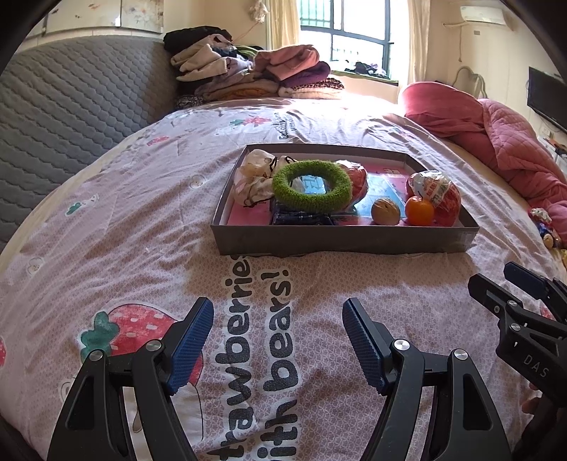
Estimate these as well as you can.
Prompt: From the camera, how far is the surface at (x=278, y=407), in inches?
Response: ~4.1 inches

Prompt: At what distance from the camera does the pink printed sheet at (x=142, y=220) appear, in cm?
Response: ~23.2 centimetres

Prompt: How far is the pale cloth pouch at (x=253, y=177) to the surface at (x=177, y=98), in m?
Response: ~1.201 metres

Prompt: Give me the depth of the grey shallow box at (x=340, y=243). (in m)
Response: ~0.187 metres

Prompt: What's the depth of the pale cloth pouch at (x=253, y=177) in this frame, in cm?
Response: ~23.7 centimetres

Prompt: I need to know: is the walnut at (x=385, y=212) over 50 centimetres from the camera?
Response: no

